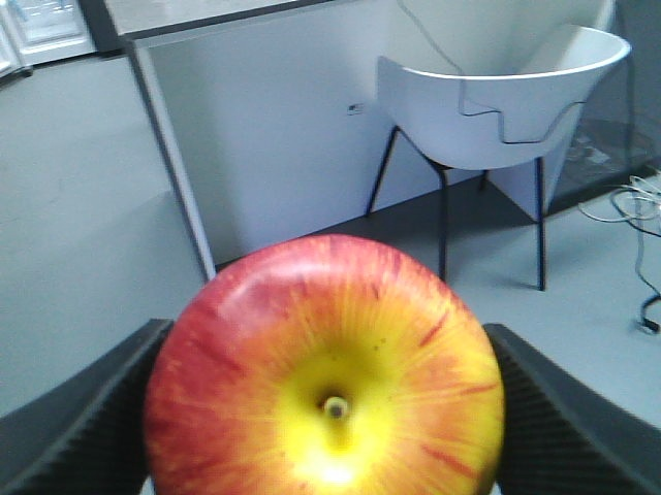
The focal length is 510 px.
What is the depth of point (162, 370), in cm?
9.7
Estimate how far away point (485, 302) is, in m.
1.59
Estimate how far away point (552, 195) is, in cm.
176.2
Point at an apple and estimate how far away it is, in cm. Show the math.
Location: (324, 370)
Opposite edges: (155, 365), (497, 365)
Size in pixels = 497 - 155 = 342 px
Physical size ≈ 6.7 cm
Depth = focal length * physical size / size in pixels = 510 * 6.7 / 342 = 10.0 cm
